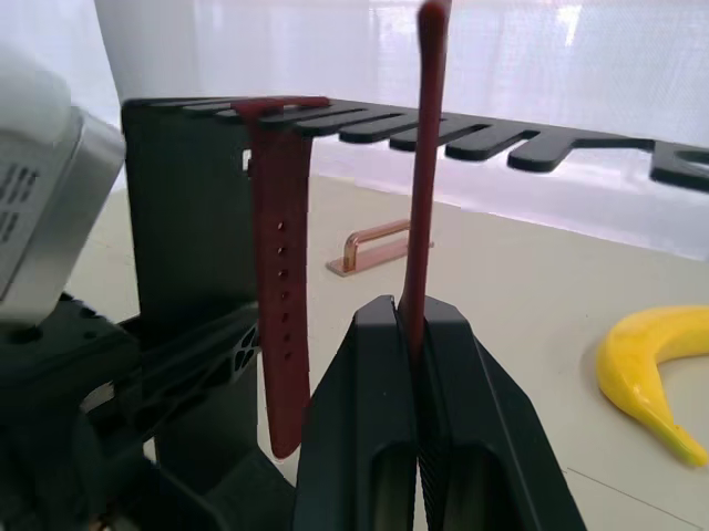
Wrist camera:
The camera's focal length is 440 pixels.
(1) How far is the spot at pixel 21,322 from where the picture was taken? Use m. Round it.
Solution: Approximately 0.08 m
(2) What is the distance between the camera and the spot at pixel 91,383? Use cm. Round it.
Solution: Approximately 8 cm
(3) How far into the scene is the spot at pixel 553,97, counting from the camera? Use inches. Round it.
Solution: Approximately 22 in
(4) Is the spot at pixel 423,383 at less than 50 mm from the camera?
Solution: No
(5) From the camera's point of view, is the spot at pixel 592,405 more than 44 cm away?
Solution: No
